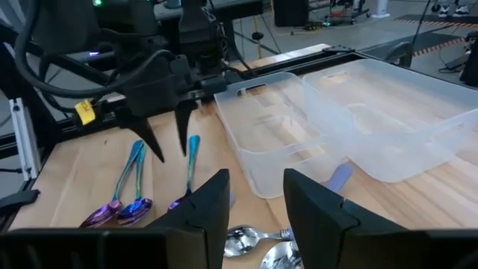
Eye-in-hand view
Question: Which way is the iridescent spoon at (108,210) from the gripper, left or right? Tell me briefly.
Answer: That's left.

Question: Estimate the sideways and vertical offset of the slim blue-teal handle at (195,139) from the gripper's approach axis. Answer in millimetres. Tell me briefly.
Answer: Go 86 millimeters to the left and 104 millimeters down.

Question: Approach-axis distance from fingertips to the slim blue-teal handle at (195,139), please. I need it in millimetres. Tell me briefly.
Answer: I'd say 312 millimeters.

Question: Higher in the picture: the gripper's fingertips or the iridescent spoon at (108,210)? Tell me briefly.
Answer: The gripper's fingertips are higher in the picture.

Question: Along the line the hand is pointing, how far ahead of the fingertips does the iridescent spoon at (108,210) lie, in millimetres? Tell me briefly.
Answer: Roughly 157 millimeters.

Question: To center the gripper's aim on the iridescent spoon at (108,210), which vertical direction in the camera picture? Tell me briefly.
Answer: That's a move down.

